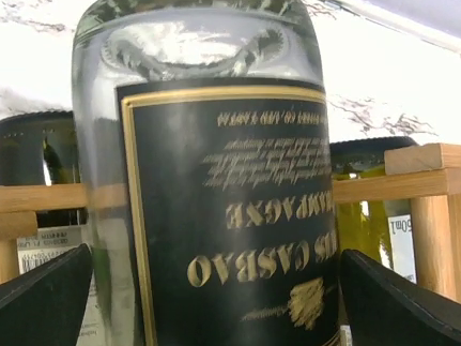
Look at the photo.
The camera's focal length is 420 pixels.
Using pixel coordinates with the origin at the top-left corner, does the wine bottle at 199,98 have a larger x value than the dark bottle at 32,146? yes
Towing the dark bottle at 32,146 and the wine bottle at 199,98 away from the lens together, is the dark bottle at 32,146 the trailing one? no
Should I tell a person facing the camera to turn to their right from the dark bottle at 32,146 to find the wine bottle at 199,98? no
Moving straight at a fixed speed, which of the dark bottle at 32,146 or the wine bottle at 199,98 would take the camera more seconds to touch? the dark bottle
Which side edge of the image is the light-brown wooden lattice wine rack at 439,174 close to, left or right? right
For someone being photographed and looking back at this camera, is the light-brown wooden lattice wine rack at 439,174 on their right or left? left
